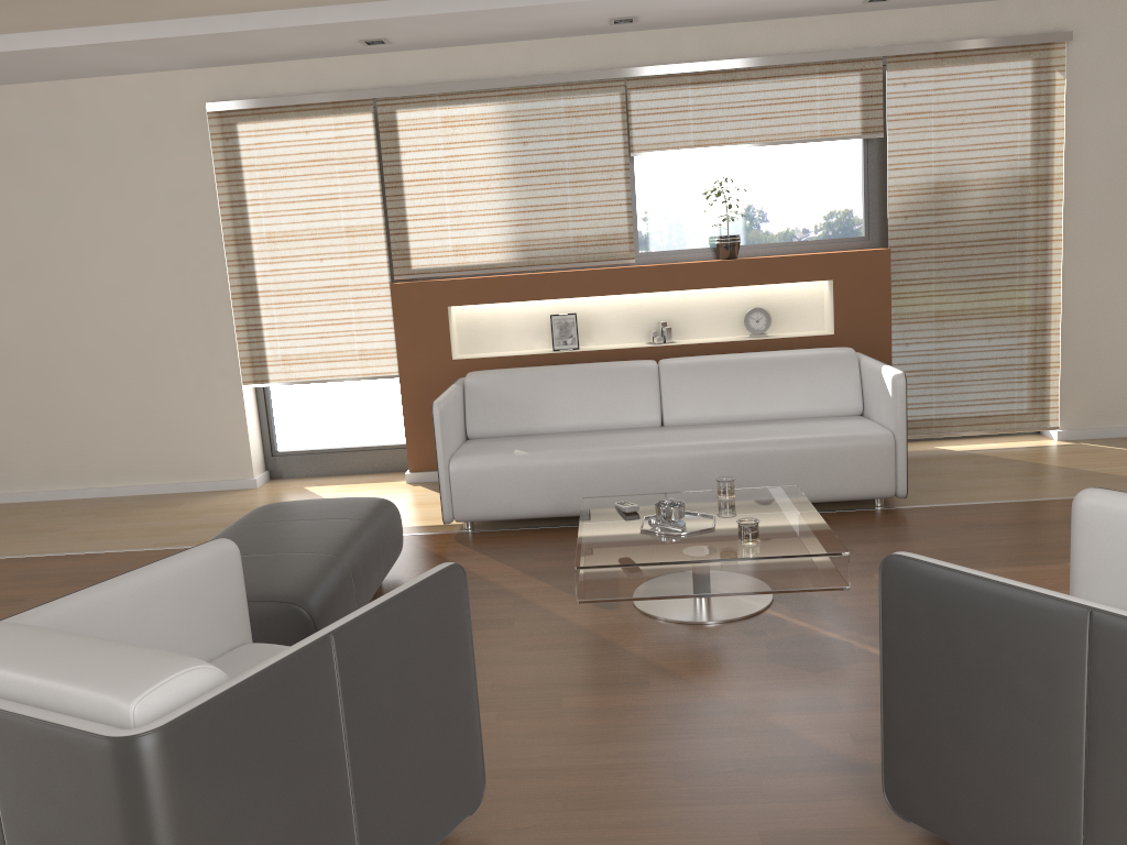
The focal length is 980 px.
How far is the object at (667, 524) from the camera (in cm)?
357.8
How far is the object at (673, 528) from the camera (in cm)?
363.1
